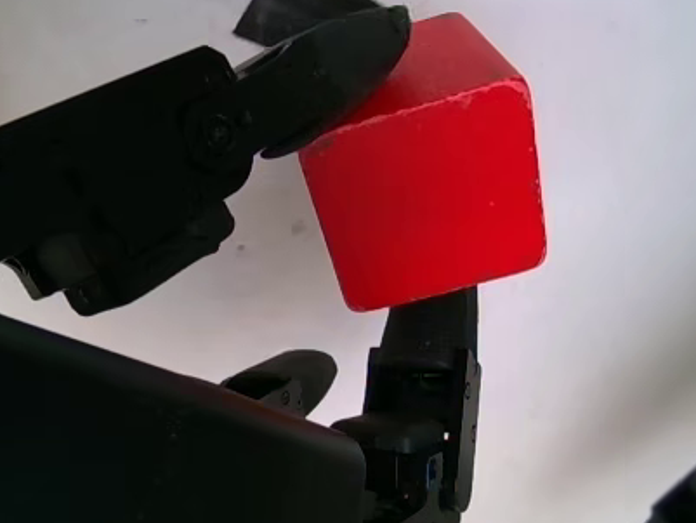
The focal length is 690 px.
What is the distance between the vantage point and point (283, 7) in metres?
0.20

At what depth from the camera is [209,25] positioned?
20.2cm

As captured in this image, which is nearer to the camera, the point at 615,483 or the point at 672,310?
the point at 672,310

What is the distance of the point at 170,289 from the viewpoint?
28.2cm

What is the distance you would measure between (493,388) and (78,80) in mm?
233

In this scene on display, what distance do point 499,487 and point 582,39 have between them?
0.28 metres

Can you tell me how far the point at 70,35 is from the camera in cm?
20.1

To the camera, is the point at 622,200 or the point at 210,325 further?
the point at 210,325

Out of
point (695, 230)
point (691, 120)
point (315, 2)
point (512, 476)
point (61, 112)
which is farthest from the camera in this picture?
point (512, 476)

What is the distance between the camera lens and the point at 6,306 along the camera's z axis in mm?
280

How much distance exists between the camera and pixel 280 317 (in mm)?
298

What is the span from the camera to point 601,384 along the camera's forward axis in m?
0.34

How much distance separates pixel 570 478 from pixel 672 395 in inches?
3.38

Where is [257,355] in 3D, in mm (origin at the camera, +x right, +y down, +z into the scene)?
(-42, 44, 315)

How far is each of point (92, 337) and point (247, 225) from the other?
9.9 cm

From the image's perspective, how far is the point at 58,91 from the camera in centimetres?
21.4

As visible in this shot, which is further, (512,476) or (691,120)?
(512,476)

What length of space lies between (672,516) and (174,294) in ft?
0.70

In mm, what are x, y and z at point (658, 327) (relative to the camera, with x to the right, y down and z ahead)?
(137, 29, 309)

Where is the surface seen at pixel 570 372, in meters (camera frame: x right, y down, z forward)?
(0.105, 0.053, 0.329)

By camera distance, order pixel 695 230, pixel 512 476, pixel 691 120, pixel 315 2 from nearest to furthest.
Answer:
pixel 315 2
pixel 691 120
pixel 695 230
pixel 512 476

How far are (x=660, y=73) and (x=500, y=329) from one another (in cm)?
12.6

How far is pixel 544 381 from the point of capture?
33.3cm
